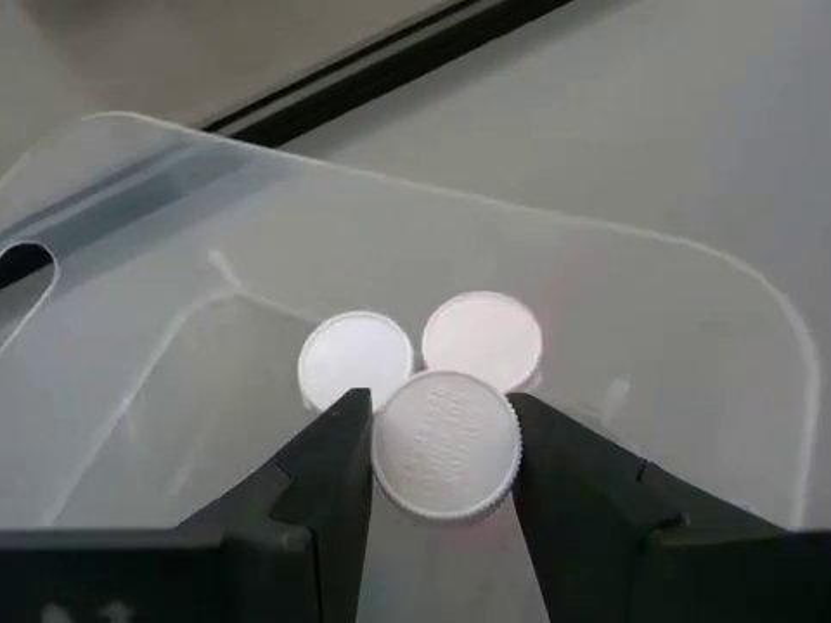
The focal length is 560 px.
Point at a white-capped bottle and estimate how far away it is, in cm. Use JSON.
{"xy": [449, 445], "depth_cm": 9.3}
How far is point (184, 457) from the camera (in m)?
0.199
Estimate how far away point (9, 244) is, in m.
0.252
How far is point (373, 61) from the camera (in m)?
0.262
